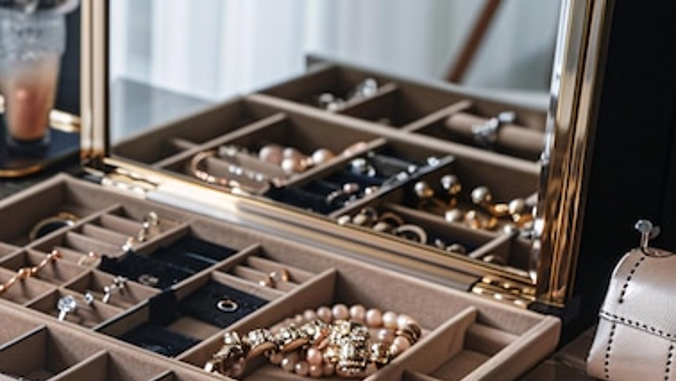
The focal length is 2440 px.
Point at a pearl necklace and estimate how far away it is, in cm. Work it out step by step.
Position in the image: (322, 342)
Opposite edges: (206, 362), (421, 331)
Size in the image = √((421 - 206)² + (362 - 331)²) = 217 px
Real size ≈ 14.0 cm
Distance from the camera = focal length · real size / size in the image = 2440 · 14.0 / 217 = 157.4 cm
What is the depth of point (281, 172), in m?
1.776
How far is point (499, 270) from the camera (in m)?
1.630
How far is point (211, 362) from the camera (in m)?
1.547
